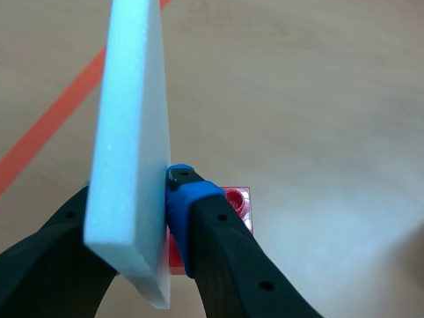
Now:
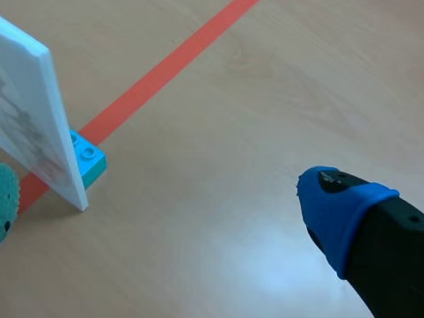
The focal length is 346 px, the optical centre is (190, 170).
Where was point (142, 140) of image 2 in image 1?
hidden
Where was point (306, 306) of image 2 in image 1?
[313, 200]
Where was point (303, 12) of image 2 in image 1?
out of view
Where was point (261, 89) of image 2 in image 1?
[226, 27]
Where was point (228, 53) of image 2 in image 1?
[188, 5]
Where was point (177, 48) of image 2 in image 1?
hidden
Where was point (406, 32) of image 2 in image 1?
out of view
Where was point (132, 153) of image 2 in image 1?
hidden
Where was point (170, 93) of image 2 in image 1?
hidden
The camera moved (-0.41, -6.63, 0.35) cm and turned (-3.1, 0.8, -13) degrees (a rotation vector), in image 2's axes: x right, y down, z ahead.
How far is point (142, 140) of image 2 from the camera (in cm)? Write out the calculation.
Same point in image 1: hidden, so can't triangulate
Depth ≈ 27.4 cm
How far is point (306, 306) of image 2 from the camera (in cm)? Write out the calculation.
Same point in image 1: (313, 200)
Lens distortion: small
Without the rotation = (313, 200) rotated by (3.1, -0.8, 13) degrees = (299, 207)
Shift in y = 207 - 306 = -99 px
Pixels from centre = 207 - 170 = 37 px
Depth = (focal length * move down - pixels from centre * move ahead) / shift = (346 * (-6.63) - 37 * 0.35) / (-99) = (-2293.98 - 12.95) / (-99) = -2306.93 / (-99) = 23.3 cm
